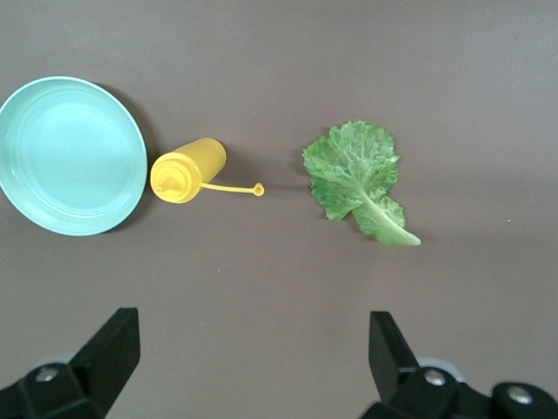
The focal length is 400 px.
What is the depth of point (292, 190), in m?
0.502
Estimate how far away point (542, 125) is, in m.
0.469
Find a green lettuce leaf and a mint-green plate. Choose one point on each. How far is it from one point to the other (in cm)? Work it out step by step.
Green lettuce leaf: at (349, 163), depth ≈ 47.3 cm
Mint-green plate: at (69, 159), depth ≈ 50.5 cm
Offset across the image ≈ 35.5 cm
Depth offset = 50.5 − 47.3 = 3.2 cm
Straight-line distance = √(offset across the image² + depth offset²) = √(35.5² + 3.2²) = 35.6 cm
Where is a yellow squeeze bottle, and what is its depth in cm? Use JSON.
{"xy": [182, 171], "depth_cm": 35.1}
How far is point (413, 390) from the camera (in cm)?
9.9
